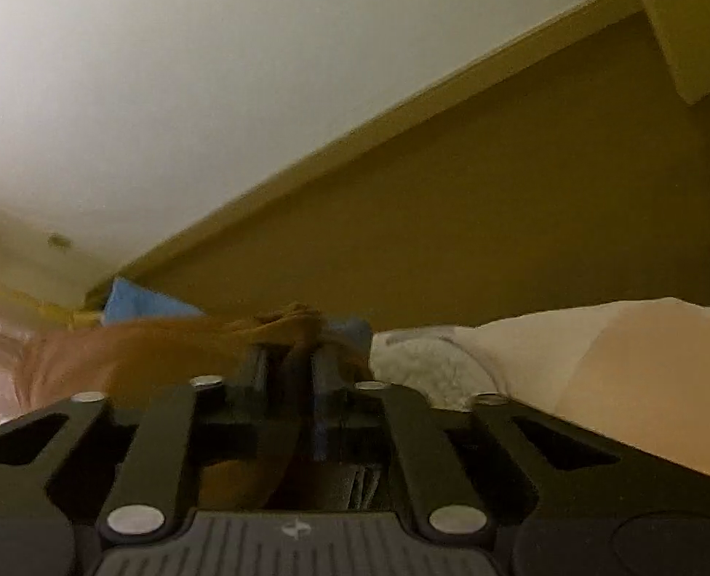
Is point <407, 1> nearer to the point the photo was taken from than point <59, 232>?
Yes.
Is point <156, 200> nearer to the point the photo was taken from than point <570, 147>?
No.
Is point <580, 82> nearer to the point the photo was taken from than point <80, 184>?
Yes.
